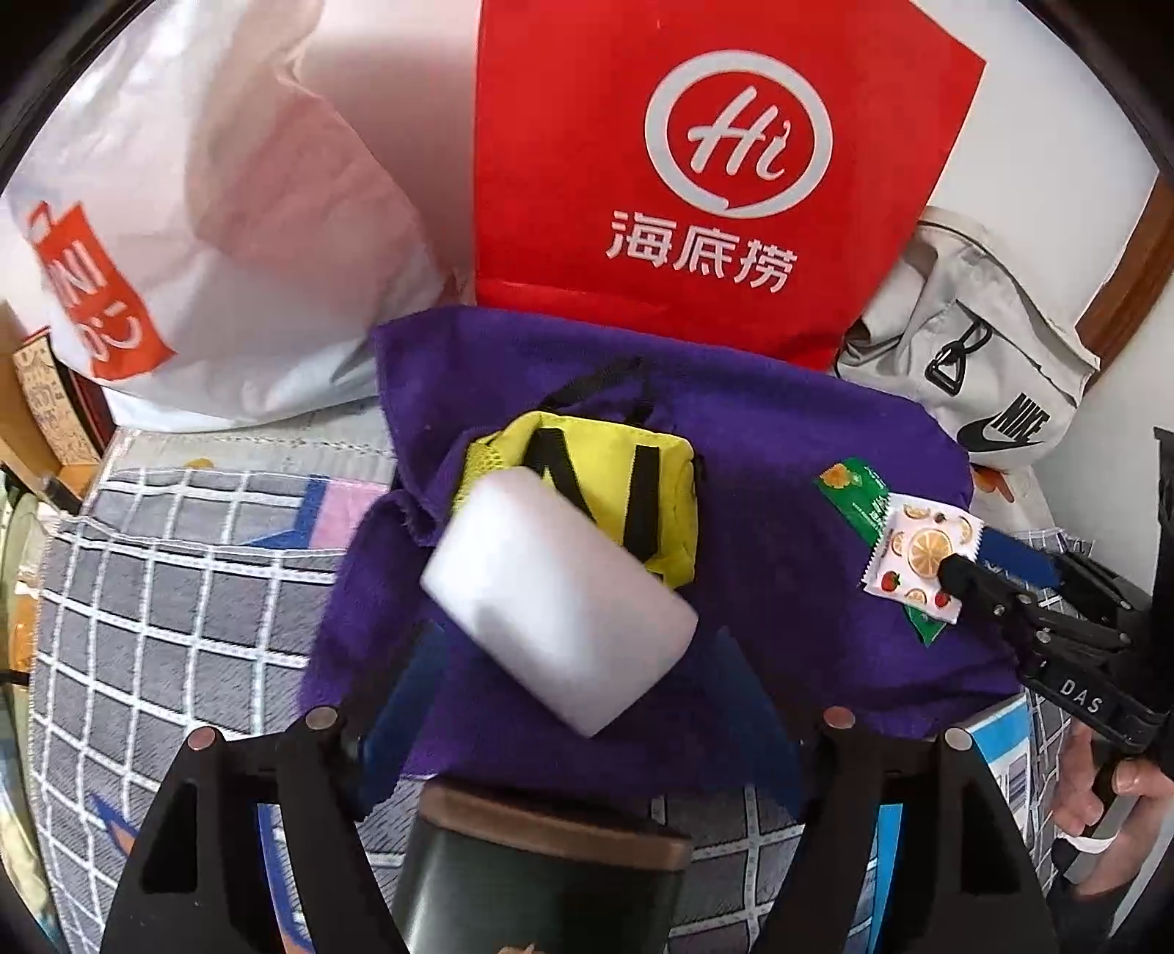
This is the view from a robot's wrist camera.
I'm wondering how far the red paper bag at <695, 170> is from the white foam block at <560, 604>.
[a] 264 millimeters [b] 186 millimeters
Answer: b
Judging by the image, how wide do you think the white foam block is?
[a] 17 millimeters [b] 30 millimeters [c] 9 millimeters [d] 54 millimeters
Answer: d
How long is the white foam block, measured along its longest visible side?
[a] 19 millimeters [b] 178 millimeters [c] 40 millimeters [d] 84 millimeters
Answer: d
